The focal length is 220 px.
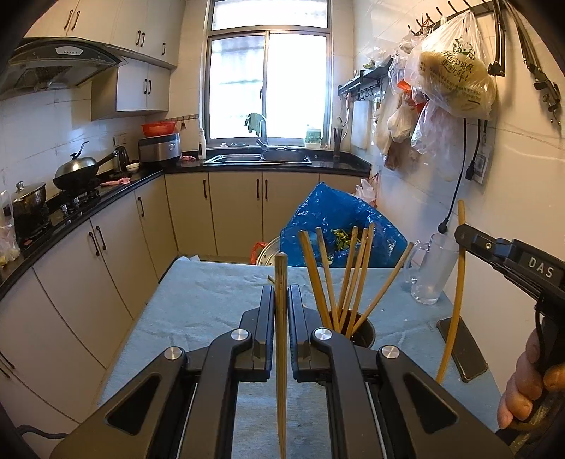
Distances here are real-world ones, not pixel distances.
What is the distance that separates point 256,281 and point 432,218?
2.187 feet

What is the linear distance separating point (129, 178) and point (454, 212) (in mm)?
1637

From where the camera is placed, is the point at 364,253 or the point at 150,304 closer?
the point at 364,253

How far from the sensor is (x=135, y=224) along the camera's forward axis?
108.0 cm

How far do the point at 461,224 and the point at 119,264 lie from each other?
4.341 feet

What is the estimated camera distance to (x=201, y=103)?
1609mm

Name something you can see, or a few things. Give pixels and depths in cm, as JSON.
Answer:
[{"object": "chopstick", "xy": [281, 353], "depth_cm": 11.4}]

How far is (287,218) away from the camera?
1.50 meters

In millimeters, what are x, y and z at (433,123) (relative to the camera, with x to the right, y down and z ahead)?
(459, -339, 473)

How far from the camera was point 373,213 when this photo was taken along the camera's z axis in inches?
28.05

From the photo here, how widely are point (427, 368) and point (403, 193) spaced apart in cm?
81.9

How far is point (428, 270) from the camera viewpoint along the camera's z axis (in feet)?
1.30

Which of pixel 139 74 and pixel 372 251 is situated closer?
pixel 372 251

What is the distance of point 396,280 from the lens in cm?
49.0

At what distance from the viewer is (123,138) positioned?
4.431ft

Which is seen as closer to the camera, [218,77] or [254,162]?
[254,162]

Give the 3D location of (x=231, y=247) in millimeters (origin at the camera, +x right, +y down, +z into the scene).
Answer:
(-383, 93, 1638)

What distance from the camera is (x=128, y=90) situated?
0.98 meters
